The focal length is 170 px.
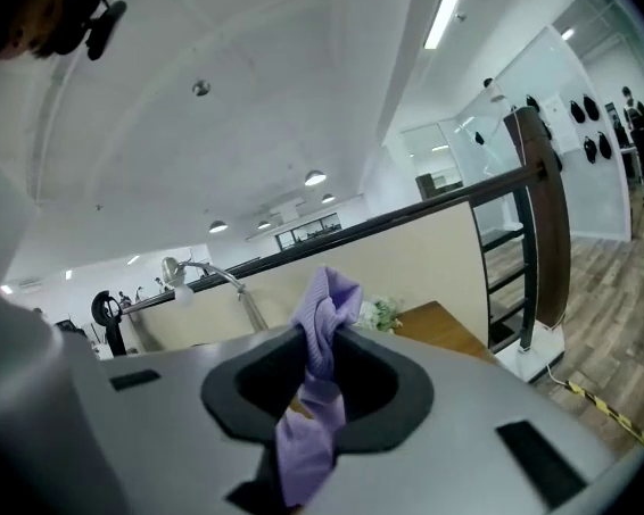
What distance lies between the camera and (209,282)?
58.1 cm

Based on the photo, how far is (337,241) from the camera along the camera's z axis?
1.609 ft

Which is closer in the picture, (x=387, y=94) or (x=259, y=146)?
(x=387, y=94)

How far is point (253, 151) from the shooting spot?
3.044 meters

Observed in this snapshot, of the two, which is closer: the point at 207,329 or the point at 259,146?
the point at 207,329

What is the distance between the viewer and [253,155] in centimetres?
314.4

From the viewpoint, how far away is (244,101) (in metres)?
1.835

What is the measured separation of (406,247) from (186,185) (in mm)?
4579

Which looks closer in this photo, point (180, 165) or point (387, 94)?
point (387, 94)

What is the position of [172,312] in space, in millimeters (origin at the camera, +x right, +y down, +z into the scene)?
(-683, 264, 630)

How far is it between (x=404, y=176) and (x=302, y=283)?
3045 millimetres

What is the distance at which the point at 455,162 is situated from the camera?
2486 millimetres

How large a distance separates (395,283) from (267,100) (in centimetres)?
311.6

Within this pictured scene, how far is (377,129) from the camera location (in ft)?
6.596

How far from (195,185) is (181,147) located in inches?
52.05

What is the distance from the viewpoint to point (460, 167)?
8.068ft

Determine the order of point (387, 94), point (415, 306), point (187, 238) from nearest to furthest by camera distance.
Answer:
point (415, 306) < point (387, 94) < point (187, 238)

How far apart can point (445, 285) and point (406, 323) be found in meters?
0.167

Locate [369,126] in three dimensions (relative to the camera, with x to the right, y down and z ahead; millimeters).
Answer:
(717, -1957, 2108)

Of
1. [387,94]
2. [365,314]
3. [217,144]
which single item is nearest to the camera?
[365,314]

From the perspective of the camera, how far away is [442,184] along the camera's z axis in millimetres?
2662

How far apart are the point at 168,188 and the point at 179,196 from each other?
45.8 centimetres

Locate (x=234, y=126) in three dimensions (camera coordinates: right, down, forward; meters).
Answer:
(-1.495, -2.195, 2.247)
